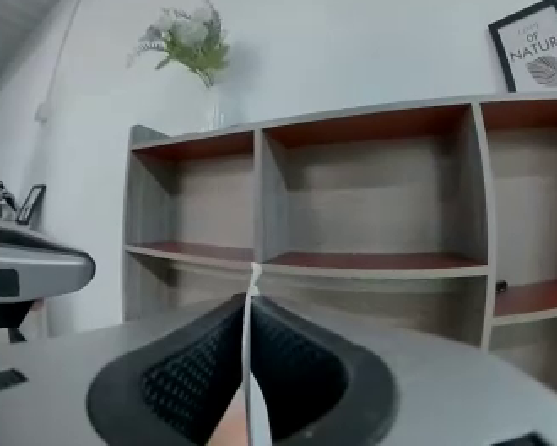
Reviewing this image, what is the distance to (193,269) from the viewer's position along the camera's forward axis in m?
0.57

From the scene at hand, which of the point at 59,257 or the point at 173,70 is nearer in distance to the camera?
the point at 59,257

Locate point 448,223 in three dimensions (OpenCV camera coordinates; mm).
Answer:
(285, 11, 398)

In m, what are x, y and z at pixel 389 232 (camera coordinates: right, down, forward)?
(0.189, 0.020, 0.431)

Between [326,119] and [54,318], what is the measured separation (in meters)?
1.24

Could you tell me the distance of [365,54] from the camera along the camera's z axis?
0.42 metres

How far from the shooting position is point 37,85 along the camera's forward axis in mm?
999

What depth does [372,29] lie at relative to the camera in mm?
411

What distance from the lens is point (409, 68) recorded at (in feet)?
1.30

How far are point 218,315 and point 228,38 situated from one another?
66.6cm

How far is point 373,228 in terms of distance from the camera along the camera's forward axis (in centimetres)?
43.9

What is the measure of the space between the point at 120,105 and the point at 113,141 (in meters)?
0.12

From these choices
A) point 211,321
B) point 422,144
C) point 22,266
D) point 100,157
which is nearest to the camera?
point 211,321

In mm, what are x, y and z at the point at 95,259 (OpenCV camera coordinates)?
(-582, 140, 711)

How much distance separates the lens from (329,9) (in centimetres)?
43.6

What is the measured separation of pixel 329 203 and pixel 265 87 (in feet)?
0.94

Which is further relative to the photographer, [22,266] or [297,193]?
[297,193]

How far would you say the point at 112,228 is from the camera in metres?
0.68

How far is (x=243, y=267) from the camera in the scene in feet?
1.26

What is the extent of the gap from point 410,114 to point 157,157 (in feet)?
1.68

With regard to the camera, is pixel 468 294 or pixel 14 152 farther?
pixel 14 152

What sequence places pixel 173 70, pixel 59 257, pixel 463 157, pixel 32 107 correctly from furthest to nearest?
pixel 32 107, pixel 173 70, pixel 463 157, pixel 59 257

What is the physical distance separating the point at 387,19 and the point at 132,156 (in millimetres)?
610
